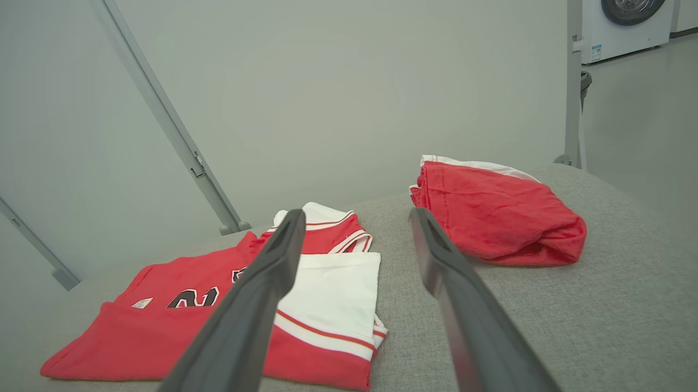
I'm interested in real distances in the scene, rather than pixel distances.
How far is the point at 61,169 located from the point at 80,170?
0.258ft

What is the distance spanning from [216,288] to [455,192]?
30.6cm

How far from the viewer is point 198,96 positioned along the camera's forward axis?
2.185 feet

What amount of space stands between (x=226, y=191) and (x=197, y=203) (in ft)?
0.35

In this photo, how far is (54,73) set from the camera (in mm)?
669

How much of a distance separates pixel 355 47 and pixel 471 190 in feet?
1.44

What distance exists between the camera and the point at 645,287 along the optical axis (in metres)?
0.19

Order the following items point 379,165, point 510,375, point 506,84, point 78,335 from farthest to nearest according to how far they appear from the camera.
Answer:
point 379,165
point 506,84
point 78,335
point 510,375

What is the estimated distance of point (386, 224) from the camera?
1.177 ft

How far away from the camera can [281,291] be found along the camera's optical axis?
0.08 metres

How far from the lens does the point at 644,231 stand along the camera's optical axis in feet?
0.77

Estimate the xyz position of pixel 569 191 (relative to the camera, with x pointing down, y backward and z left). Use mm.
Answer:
(-6, -317, -263)

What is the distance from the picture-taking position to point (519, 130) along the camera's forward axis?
1.938ft

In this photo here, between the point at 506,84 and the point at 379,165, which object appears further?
the point at 379,165

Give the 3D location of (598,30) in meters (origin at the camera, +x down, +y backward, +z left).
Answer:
(-1.164, -1.778, -1.725)

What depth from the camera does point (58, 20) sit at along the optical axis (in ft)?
1.98

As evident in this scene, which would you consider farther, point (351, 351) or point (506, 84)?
point (506, 84)
